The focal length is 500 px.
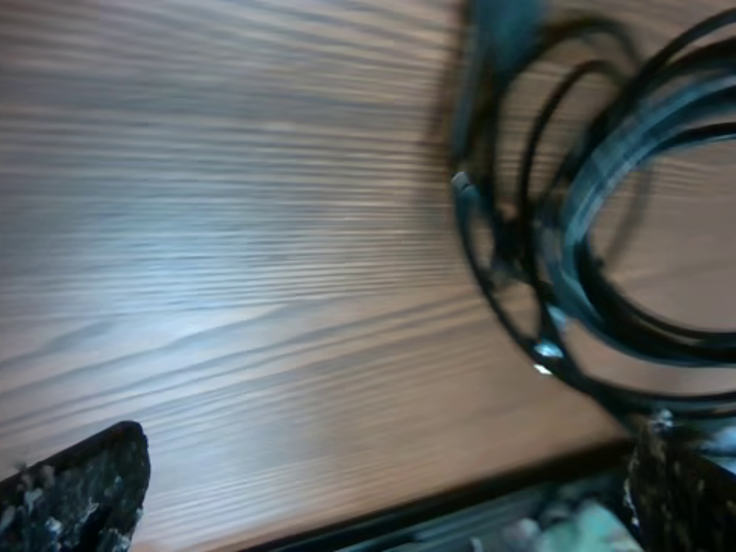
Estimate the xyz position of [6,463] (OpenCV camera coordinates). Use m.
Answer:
(-0.153, 0.080, 0.219)

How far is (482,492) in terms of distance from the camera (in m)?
0.399

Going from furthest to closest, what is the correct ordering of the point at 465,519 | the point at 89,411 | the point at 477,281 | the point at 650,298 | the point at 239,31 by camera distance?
the point at 465,519 → the point at 650,298 → the point at 477,281 → the point at 89,411 → the point at 239,31

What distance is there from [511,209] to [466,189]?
0.100ft

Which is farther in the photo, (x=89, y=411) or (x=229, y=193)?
(x=89, y=411)

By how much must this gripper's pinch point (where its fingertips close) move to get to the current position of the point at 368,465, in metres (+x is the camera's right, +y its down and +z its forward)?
(-0.004, 0.090, 0.230)

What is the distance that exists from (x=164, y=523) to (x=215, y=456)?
0.194 feet

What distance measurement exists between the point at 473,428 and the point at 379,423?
0.083 metres

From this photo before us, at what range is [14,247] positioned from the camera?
0.167 meters

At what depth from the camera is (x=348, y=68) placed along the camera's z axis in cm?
16.9

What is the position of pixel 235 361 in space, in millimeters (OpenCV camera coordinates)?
(-60, 39, 230)

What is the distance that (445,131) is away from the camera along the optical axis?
0.197 meters

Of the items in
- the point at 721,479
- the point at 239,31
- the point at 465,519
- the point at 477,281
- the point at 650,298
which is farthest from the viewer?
the point at 465,519

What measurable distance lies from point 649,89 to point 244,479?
0.288 m

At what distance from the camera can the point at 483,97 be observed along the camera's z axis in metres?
0.194

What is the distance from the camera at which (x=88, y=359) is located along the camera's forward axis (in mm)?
202

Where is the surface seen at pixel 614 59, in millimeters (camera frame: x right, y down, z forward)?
(104, -92, 204)

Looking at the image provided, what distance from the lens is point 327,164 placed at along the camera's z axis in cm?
18.8

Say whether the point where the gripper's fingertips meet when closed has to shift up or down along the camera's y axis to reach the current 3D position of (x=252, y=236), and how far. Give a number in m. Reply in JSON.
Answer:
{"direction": "up", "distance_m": 0.049}

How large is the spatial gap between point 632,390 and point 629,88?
284 mm

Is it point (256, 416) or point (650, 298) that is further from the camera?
point (650, 298)

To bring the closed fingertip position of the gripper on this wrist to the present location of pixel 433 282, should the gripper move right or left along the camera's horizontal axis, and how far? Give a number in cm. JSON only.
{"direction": "right", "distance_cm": 2.8}

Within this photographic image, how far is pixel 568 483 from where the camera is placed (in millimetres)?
429

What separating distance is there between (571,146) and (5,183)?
0.712 feet

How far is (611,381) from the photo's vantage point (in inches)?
15.10

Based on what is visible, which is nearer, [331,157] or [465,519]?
[331,157]

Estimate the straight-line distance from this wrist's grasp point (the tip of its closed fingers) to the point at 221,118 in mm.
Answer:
122
